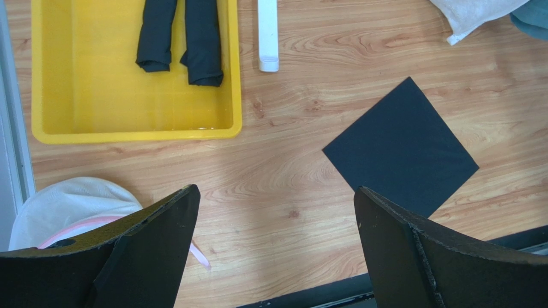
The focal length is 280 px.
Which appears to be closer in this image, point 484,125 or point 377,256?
point 377,256

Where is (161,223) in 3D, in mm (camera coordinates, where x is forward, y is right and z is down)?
(101, -42, 24)

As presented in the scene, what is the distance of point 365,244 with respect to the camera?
0.129 metres

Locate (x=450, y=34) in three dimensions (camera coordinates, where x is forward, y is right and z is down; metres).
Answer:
(0.481, 0.302, -0.215)

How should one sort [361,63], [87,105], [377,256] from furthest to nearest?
[361,63]
[87,105]
[377,256]

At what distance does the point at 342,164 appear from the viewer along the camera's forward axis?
1.443ft

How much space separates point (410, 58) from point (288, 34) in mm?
211

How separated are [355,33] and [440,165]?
0.262 metres

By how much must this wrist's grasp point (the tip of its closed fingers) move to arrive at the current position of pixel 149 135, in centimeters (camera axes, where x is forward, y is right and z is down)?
(19.4, -15.9, -4.5)

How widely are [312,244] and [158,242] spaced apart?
1.170 feet

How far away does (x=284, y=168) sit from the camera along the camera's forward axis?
0.427 meters

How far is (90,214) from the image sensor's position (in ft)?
1.060

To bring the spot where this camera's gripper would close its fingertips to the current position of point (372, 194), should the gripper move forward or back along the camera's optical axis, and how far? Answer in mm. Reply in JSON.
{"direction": "back", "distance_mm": 24}

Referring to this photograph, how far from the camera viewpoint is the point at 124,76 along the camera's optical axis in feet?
1.315

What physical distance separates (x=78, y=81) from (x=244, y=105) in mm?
236

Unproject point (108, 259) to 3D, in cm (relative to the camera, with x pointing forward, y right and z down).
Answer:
(7.0, -4.3, 2.6)

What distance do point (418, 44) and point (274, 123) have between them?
0.286 meters

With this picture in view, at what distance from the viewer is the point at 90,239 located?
76 millimetres

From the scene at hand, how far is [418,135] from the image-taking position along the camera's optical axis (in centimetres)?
46.1

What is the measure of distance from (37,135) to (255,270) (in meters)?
0.330

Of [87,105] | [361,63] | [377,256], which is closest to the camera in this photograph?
[377,256]

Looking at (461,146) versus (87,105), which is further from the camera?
(461,146)

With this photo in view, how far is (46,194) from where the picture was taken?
325mm

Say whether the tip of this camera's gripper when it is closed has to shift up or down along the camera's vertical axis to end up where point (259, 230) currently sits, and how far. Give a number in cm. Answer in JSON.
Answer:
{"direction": "down", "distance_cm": 9.2}

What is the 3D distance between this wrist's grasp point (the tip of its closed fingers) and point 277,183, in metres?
0.276

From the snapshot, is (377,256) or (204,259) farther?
(204,259)

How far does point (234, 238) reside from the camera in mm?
411
